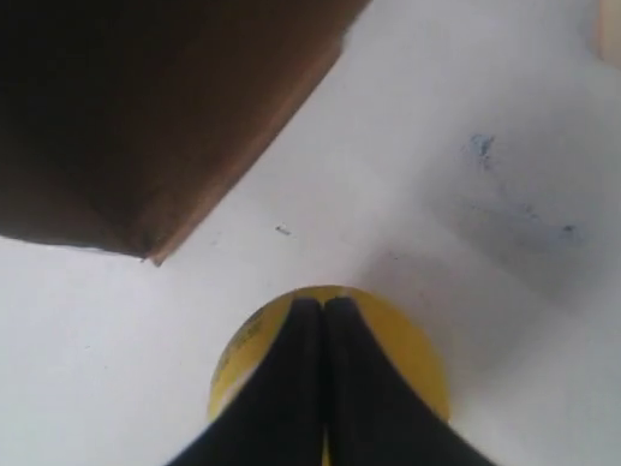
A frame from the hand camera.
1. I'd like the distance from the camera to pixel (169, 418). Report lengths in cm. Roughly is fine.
21 cm.
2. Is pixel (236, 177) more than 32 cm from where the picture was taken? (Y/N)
N.
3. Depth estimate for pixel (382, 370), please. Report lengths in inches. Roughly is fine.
4 in.
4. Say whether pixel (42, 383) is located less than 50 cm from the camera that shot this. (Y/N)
Y.
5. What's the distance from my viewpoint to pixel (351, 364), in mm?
91 mm.
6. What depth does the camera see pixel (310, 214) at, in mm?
201 mm.
